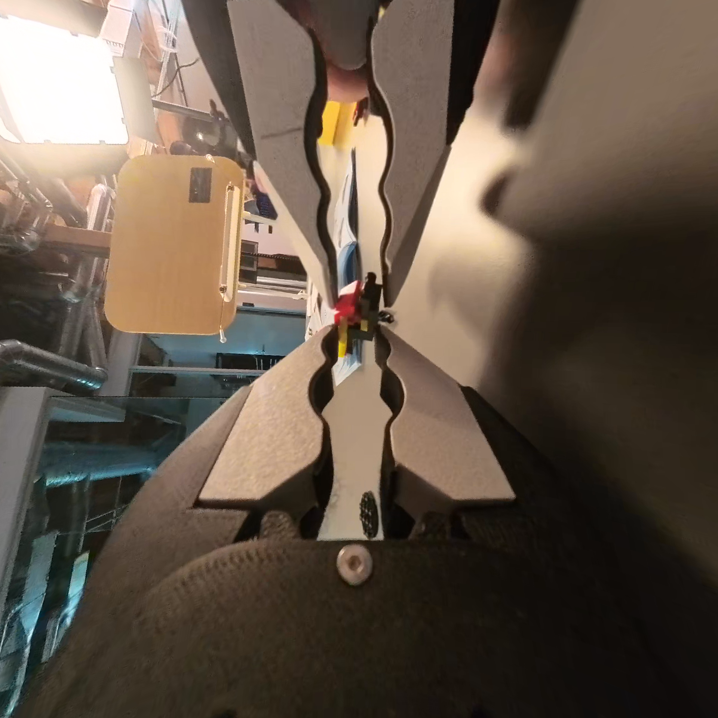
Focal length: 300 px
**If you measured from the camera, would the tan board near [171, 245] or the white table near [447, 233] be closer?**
The white table.

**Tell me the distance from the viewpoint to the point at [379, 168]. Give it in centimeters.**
Approximately 26.3 cm.

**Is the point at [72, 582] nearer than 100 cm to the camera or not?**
No.

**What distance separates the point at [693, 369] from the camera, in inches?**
Approximately 2.4 in.

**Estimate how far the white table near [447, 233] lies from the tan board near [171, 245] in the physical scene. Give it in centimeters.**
Approximately 57.4 cm.

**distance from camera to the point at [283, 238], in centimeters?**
Approximately 324.9 cm.

